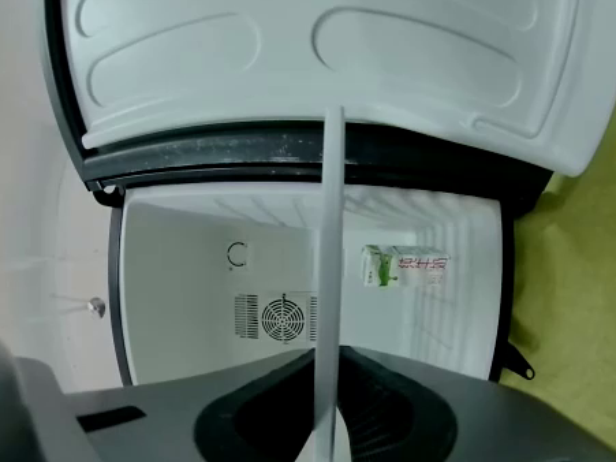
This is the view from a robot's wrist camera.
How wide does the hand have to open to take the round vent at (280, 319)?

~0.082 meters.

